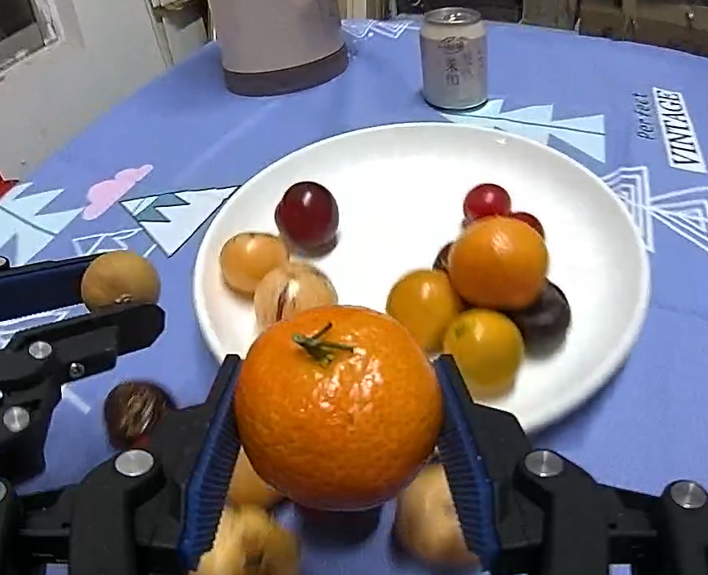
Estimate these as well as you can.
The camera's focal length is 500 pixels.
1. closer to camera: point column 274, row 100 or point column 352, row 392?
Point column 352, row 392.
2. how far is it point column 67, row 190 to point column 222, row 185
18.0 centimeters.
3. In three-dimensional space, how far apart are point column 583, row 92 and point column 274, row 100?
34.1 centimeters.
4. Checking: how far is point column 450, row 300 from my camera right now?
23.6 centimeters.
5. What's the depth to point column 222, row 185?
40.7 centimeters.
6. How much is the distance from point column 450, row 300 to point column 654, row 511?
17.2 centimeters.
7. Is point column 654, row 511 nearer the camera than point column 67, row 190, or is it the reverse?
Point column 654, row 511.
